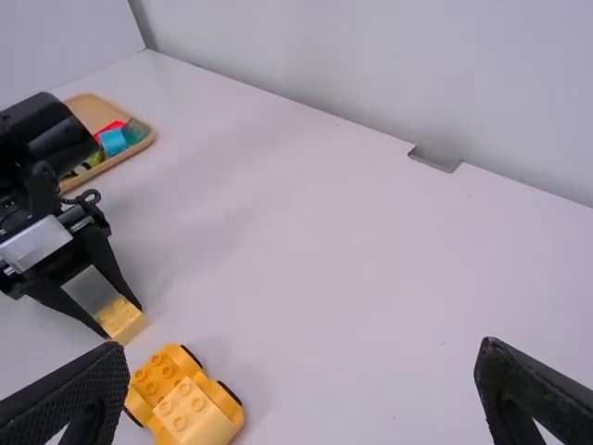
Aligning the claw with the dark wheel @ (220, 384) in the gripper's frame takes 0.060 m to the left and 0.155 m down.
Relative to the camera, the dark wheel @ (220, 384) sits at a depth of 0.275 m.
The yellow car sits 0.198 m from the gripper's fingertips.
